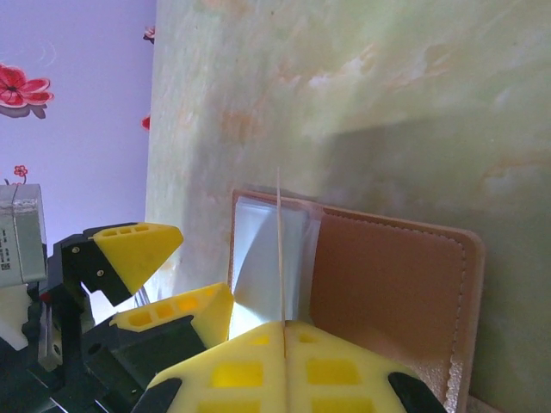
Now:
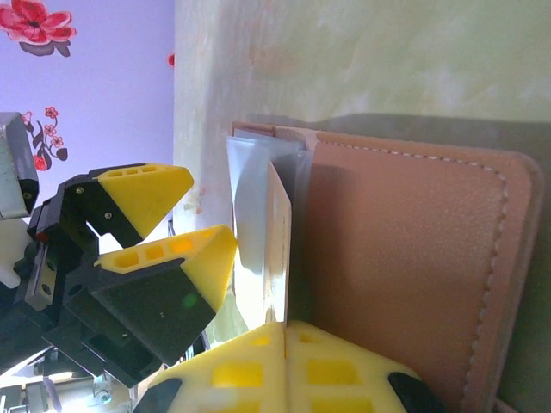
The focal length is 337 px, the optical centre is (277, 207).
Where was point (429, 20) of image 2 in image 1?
[379, 150]
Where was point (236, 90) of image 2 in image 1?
[225, 165]
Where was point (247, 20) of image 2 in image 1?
[237, 112]
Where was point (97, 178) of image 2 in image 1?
[93, 238]
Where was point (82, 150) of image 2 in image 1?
[53, 207]
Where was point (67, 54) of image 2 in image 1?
[42, 116]
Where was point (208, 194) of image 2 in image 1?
[192, 252]
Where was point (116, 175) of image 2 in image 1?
[111, 235]
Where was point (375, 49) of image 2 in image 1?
[346, 160]
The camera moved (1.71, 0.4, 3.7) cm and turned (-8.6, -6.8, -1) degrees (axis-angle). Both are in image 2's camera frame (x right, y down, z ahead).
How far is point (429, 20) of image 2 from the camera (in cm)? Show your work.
Match in image 1: (379, 150)
Lens distortion: small
Corrected for the turn = (379, 150) rotated by (8.6, 6.8, 1) degrees = (431, 95)
Shift in y = 95 - 20 = 75 px
Pixels from centre = 95 - 207 = -112 px
Depth = (focal length * move down - pixels from centre * move ahead) / shift = (337 * 0.4 - (-112) * 3.7) / 75 = (134.8 - (-414.4)) / 75 = 549.2 / 75 = 7.3 cm
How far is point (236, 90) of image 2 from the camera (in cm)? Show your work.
Match in image 1: (225, 165)
Lens distortion: small
Corrected for the turn = (225, 165) rotated by (8.6, 6.8, 1) degrees = (266, 112)
Shift in x = 266 - 236 = 30 px
Pixels from centre = 266 - 277 = -11 px
Depth = (focal length * move right - pixels from centre * move ahead) / shift = (337 * 1.71 - (-11) * 3.7) / 30 = (576.27 - (-40.7)) / 30 = 616.97 / 30 = 20.6 cm
